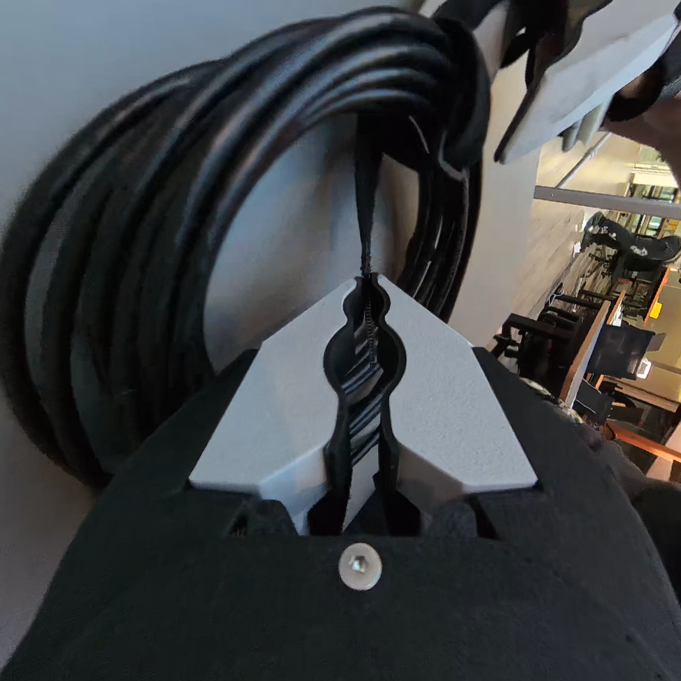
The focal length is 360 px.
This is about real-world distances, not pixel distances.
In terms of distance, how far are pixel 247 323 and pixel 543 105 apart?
0.128 m

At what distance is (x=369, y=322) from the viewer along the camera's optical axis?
0.186 meters

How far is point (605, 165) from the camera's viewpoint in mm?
3784

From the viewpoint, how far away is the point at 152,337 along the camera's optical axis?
0.086 m

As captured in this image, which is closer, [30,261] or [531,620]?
[531,620]

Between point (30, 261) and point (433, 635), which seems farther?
point (30, 261)

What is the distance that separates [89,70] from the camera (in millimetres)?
86

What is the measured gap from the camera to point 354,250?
6.98 inches

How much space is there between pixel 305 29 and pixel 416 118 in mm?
47

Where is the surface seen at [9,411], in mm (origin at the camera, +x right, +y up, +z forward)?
(-84, -17, 103)

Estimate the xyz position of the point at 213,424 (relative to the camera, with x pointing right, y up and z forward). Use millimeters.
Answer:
(-25, -17, 80)

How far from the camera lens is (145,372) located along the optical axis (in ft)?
0.297

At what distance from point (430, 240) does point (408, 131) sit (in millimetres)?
64

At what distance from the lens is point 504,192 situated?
286mm

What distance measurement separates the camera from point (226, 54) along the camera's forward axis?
103 millimetres

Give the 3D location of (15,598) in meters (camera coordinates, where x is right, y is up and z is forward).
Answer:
(-0.095, -0.075, 0.125)

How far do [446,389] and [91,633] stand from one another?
0.223 feet

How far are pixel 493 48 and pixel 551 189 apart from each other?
1354 millimetres

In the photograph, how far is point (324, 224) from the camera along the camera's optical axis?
0.157 meters

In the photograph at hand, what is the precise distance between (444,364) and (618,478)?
0.283 metres
